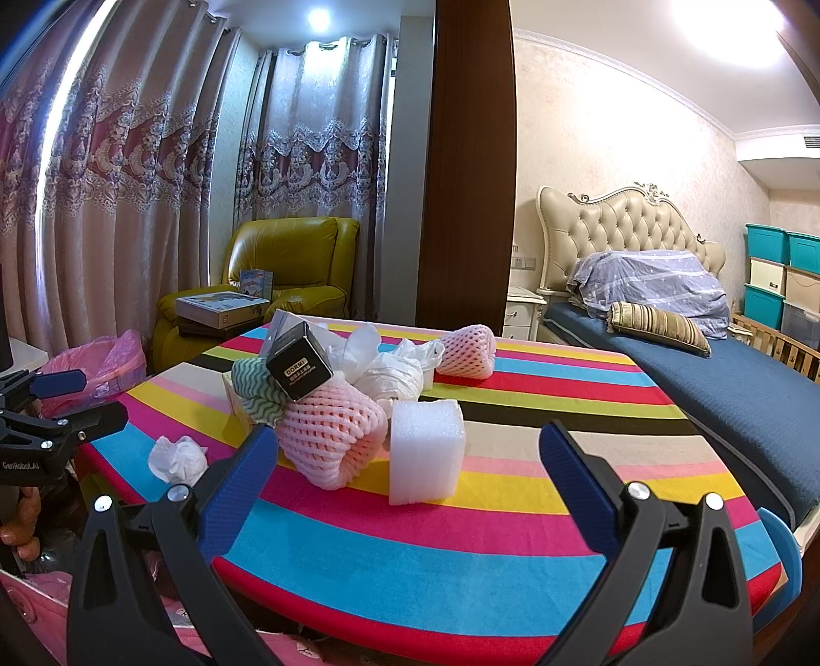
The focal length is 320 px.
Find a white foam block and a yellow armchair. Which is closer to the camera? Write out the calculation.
White foam block: pixel (428, 438), depth ~ 20.4 cm
Yellow armchair: pixel (308, 255), depth ~ 161.8 cm
Compare the depths: 20.4 < 161.8
Closer to the camera: white foam block
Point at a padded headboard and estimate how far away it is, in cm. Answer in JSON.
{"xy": [630, 218], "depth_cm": 171.9}
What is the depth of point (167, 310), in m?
1.145
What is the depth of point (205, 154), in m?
1.286
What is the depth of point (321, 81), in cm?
154.6
